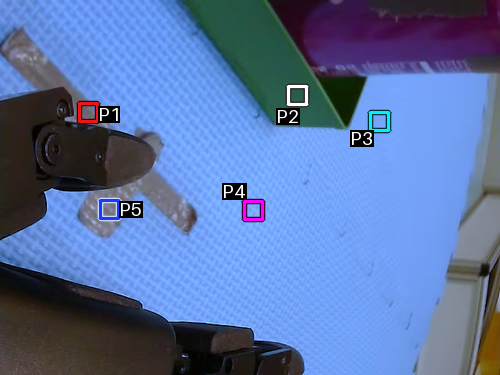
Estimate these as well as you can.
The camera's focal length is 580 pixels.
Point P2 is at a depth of 11.0in.
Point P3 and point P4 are 6.1in apart.
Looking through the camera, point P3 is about 16.0in away.
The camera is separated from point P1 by 8.9in.
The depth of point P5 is 9.2in.
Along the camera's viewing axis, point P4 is 11.9in out.
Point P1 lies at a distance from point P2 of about 4.2in.
